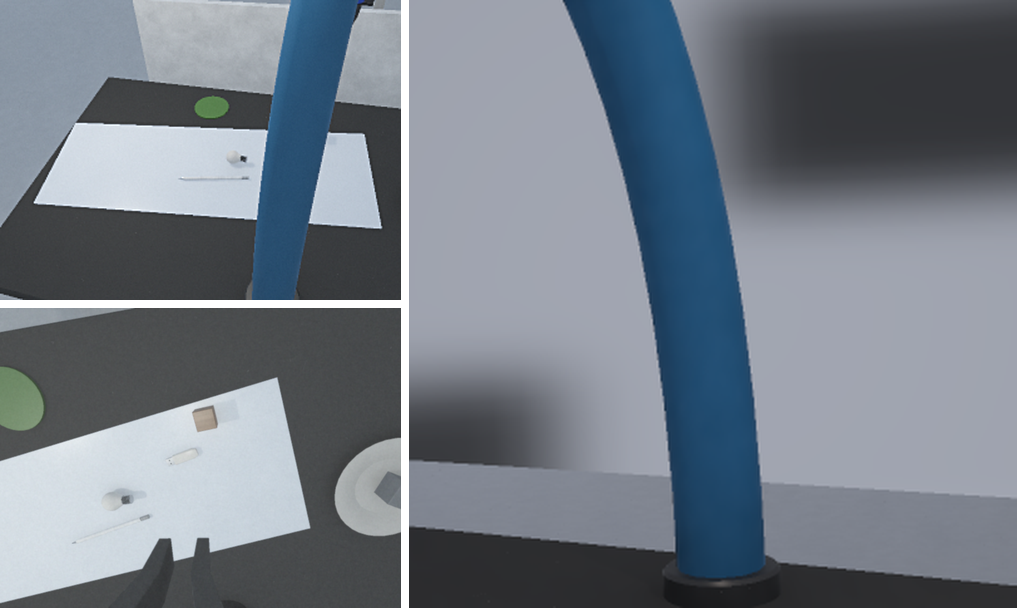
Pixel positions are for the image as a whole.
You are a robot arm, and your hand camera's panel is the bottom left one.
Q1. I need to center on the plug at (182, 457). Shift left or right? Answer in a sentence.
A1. Aligning the TCP with the plug at (182, 457) requires a shift to the left.

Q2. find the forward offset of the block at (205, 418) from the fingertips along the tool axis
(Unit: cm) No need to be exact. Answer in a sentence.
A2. Projected onto the approach axis, the distance from the fingertips to the block at (205, 418) comes to 24 centimetres.

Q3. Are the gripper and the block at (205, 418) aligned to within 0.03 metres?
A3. Yep

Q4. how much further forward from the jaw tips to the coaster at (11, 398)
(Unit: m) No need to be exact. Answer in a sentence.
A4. Along where the gripper points, the separation between its tips and the coaster at (11, 398) is 0.26 metres.

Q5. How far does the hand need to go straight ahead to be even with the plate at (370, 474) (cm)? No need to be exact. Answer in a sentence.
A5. The gripper's remaining advance to be level with the plate at (370, 474) is 26 centimetres.

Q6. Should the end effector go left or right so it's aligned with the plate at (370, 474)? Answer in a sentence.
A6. With the gripper as reference, the plate at (370, 474) sits to the right.

